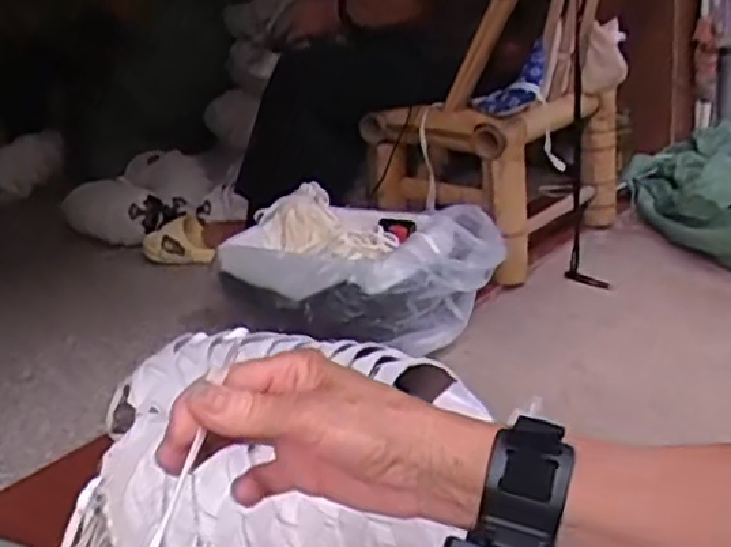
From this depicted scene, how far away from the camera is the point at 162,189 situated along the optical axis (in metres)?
1.962

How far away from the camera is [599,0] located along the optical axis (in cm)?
152.8

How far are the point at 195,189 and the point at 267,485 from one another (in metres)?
1.623

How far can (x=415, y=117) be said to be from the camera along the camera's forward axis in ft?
5.085

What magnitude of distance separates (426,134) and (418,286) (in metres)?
0.390

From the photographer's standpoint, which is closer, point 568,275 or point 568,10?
point 568,10

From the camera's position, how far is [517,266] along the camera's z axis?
162.1cm

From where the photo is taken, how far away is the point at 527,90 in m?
1.456

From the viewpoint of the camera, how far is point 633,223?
1864 millimetres

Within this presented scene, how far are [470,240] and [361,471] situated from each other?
41.68 inches

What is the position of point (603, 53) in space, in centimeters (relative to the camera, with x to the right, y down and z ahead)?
(46.3, -42.7, 163.4)

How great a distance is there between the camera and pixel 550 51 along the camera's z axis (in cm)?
149.0

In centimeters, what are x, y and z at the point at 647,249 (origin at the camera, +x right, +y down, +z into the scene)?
(57.8, -4.9, 173.1)

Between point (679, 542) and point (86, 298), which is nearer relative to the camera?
point (679, 542)

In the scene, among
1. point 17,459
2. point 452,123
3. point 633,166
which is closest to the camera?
point 17,459

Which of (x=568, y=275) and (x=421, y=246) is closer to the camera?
(x=421, y=246)

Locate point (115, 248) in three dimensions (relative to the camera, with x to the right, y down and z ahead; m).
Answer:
(-0.563, -0.057, 1.893)

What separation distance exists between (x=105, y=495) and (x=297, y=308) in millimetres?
569

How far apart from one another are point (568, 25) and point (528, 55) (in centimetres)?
8.6

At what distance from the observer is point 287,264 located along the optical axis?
135.6 cm

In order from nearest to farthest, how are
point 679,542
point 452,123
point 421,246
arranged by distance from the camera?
point 679,542
point 421,246
point 452,123

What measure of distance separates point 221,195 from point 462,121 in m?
0.614

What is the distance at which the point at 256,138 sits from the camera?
5.614ft
